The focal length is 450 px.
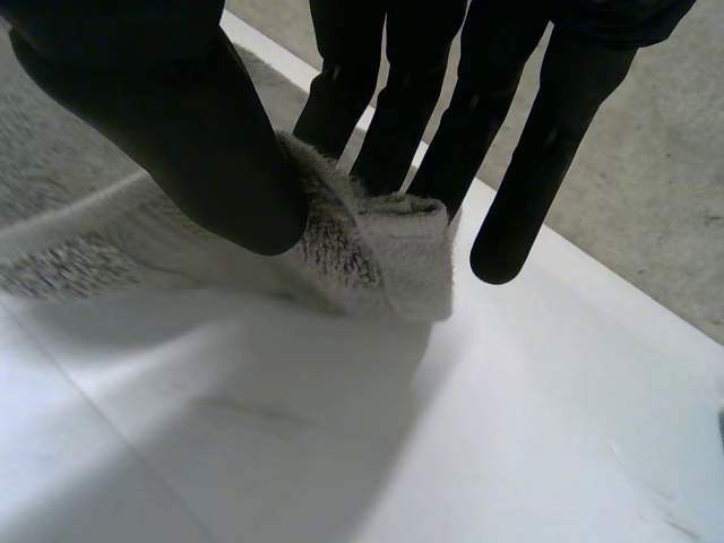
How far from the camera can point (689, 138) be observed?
46.8 centimetres

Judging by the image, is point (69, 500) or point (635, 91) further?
point (635, 91)

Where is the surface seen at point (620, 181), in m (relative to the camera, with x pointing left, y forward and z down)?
(-0.307, 0.518, -0.101)

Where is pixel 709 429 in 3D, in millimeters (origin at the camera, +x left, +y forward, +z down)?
(-246, 308, 113)

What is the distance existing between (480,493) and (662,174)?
465 mm

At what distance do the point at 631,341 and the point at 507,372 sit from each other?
174 mm

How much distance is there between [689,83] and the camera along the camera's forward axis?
0.45 m

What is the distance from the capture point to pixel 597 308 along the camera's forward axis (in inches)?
15.10

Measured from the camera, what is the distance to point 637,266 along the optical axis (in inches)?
21.39

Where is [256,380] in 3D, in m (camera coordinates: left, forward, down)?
(0.040, 0.175, 0.044)

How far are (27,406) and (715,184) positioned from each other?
1.989ft

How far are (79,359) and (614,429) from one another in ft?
0.92

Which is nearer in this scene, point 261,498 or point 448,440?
point 261,498

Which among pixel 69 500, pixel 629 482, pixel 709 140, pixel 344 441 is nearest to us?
pixel 69 500

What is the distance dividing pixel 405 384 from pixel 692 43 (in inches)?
18.56

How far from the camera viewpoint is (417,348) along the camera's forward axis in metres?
0.23

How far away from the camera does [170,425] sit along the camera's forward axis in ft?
0.49

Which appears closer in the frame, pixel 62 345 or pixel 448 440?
pixel 62 345

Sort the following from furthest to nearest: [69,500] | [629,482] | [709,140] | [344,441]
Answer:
1. [709,140]
2. [629,482]
3. [344,441]
4. [69,500]

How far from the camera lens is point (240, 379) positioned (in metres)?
0.17

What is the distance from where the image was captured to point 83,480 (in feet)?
0.42

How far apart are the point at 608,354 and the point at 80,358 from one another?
0.33 meters

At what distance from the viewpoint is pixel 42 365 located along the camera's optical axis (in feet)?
0.47
